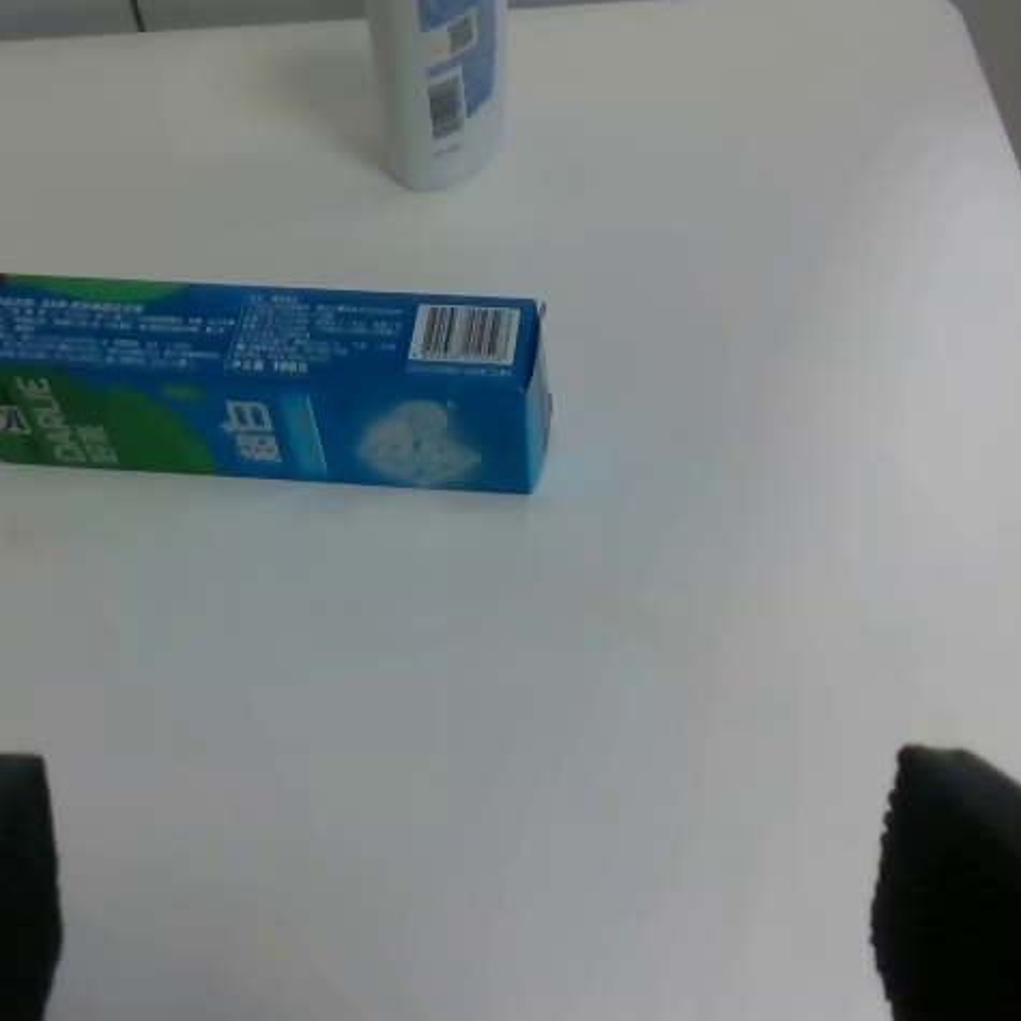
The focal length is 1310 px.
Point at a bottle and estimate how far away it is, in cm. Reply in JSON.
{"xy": [435, 46], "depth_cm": 53.2}
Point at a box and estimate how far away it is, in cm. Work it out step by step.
Pixel: (67, 372)
Edges: (191, 471), (200, 284)
Span in the image = √((200 - 191)² + (471 - 284)²) = 187 px
Real span ≈ 6.9 cm
Depth = focal length · real span / span in the image = 1310 · 6.9 / 187 = 48.3 cm
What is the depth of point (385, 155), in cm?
61.2
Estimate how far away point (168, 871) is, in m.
0.395
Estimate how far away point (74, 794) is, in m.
0.411
